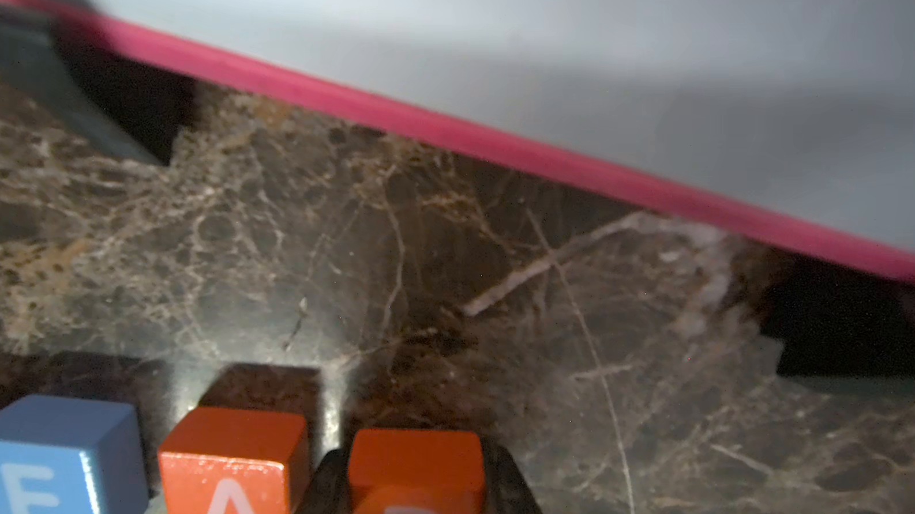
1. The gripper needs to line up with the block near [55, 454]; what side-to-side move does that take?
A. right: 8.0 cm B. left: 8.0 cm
B. left: 8.0 cm
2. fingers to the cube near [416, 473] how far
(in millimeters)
15 mm
